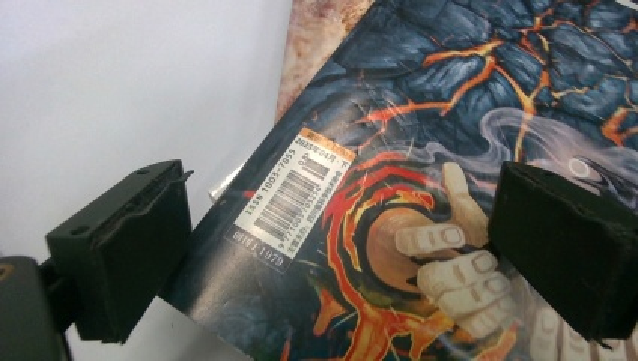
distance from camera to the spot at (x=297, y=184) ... 10 cm
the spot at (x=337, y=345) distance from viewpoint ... 8 cm
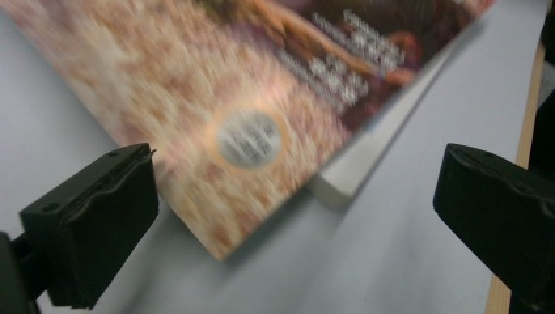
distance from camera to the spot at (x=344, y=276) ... 12 cm
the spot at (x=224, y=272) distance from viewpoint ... 11 cm
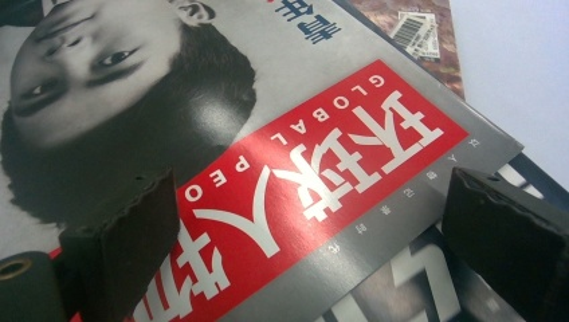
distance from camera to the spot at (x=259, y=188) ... 9 cm
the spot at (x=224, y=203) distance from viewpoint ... 9 cm
